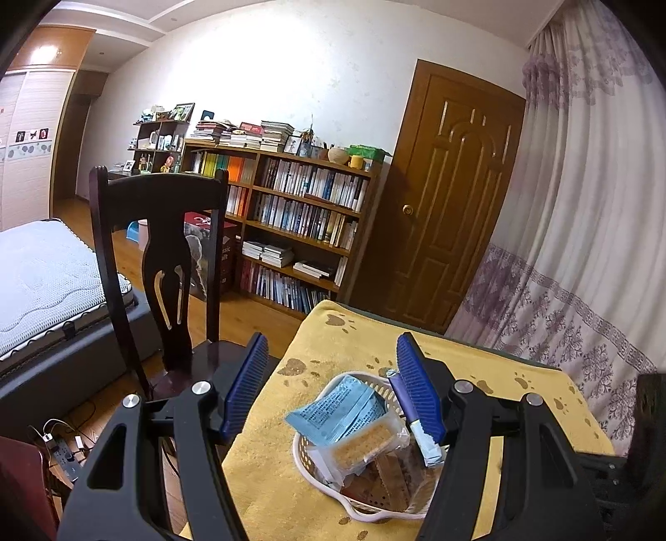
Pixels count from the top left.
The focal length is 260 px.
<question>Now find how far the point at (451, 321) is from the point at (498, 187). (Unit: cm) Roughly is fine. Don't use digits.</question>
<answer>One hundred three centimetres.</answer>
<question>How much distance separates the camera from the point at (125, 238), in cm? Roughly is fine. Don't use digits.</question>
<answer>Two hundred fourteen centimetres.</answer>
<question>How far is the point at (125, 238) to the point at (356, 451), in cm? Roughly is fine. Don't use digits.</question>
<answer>Three hundred five centimetres.</answer>
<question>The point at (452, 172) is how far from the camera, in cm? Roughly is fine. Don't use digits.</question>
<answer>One hundred forty-seven centimetres.</answer>
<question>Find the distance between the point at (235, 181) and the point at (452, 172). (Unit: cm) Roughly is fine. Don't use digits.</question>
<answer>One hundred fifty-three centimetres.</answer>
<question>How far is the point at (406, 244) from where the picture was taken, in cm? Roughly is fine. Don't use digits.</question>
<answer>One hundred seventy centimetres.</answer>
